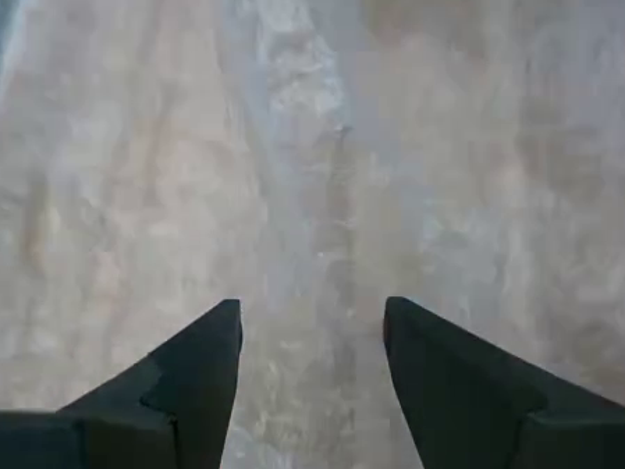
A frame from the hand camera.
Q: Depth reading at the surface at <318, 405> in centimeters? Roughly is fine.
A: about 12 cm
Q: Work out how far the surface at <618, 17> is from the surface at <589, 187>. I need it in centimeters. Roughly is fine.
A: about 6 cm
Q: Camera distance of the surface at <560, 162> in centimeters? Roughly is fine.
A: about 14 cm
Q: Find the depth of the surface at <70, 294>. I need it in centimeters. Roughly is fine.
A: about 14 cm
